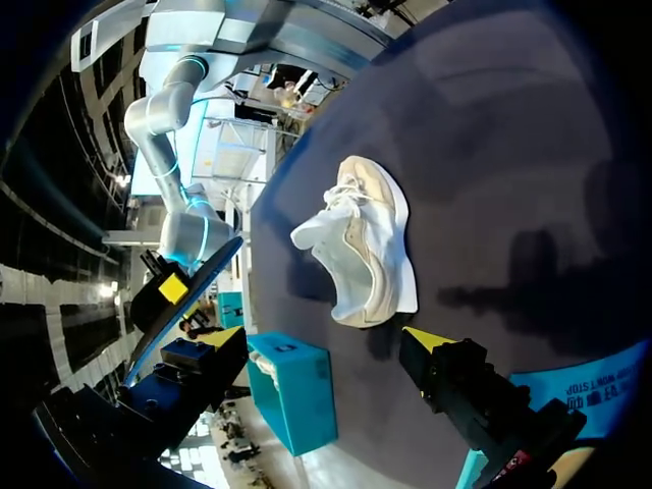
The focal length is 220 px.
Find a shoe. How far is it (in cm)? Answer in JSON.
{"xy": [354, 236], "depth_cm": 26.9}
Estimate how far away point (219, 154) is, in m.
3.356
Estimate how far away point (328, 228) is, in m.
0.266
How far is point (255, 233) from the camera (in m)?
1.052
